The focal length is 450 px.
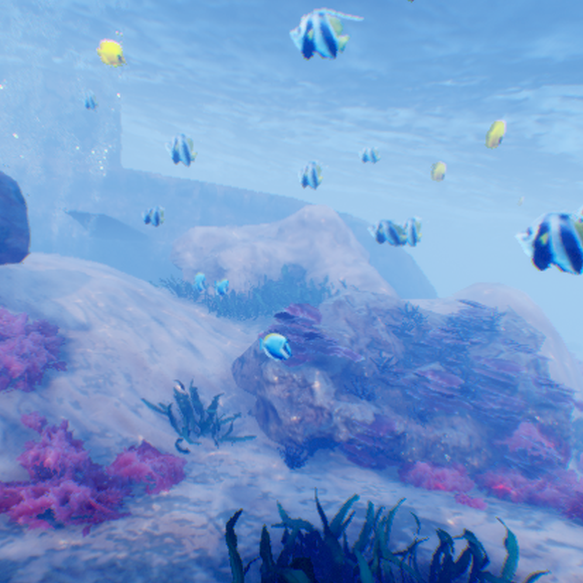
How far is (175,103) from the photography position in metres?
33.4

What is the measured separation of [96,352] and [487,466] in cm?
865

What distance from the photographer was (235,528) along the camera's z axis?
17.9 ft

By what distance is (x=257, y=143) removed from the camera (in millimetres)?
41916

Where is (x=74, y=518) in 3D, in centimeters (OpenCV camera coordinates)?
(-270, 282, 508)

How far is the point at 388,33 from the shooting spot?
1896 cm

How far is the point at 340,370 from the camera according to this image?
1082 centimetres

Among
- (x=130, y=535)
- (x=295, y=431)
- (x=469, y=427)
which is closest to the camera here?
(x=130, y=535)

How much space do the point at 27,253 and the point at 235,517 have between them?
722cm

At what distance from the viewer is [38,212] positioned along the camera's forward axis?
72.1 feet

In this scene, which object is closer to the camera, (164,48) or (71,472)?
(71,472)

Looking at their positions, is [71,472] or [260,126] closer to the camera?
[71,472]

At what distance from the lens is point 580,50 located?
18.3 m

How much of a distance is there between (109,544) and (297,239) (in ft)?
49.2

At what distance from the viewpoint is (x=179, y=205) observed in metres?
24.1

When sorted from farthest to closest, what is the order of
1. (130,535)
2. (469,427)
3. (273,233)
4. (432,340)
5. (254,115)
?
(254,115)
(273,233)
(432,340)
(469,427)
(130,535)

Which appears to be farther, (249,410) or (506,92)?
(506,92)

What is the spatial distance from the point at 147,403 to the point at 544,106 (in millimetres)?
23584

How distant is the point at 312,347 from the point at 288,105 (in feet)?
77.8

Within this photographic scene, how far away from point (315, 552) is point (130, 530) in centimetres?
226

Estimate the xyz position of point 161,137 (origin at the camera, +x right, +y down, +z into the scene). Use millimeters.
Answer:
(-13728, -15846, 46865)

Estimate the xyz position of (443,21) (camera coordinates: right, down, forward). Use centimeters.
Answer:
(517, -939, 1765)

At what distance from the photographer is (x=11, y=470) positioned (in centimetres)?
573
